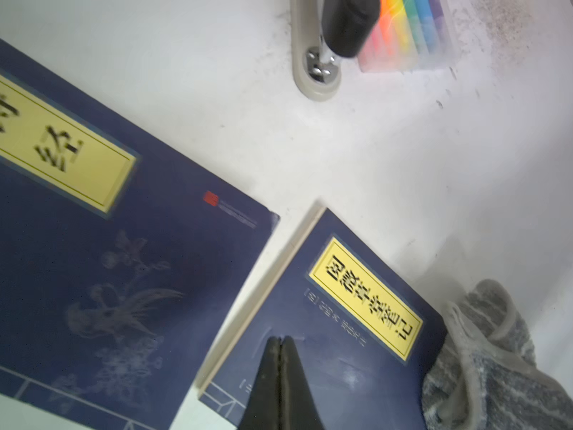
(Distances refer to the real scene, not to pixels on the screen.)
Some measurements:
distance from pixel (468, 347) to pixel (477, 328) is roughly 2 cm
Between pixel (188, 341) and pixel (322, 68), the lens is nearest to pixel (188, 341).
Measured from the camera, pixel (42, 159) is 12 cm away.
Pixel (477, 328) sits 17 cm from the camera.
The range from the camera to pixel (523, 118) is 26 cm.
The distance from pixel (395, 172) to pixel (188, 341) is 18 cm.
